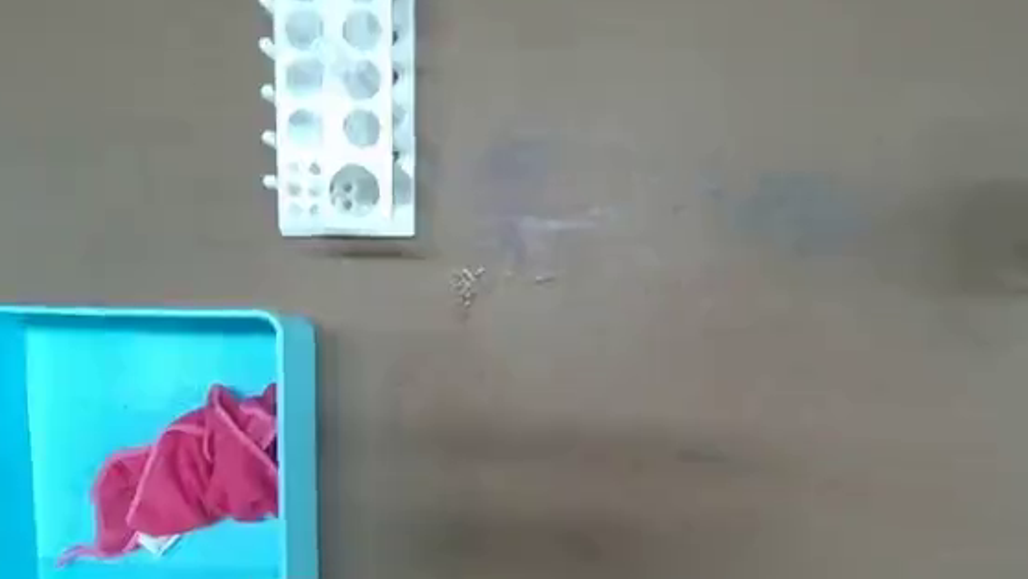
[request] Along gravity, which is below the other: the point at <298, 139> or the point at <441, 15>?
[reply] point at <441, 15>
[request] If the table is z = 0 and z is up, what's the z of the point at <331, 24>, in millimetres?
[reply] 97
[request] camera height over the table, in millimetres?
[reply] 540
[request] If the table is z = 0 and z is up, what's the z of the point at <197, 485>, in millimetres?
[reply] 30
